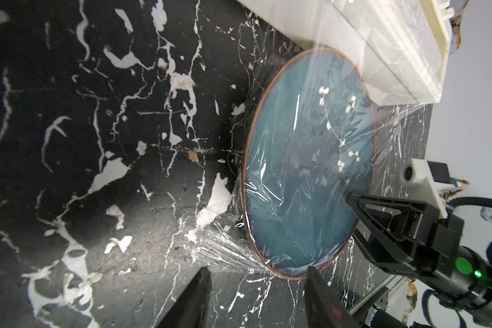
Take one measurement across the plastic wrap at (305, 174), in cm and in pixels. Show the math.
Real size ≈ 20.7 cm
Edge pixels: (272, 270), (347, 56)
Size in the image = √((347 - 272)² + (270 - 56)²) = 227 px
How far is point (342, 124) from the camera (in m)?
0.216
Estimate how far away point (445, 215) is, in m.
0.209
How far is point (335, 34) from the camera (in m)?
0.175
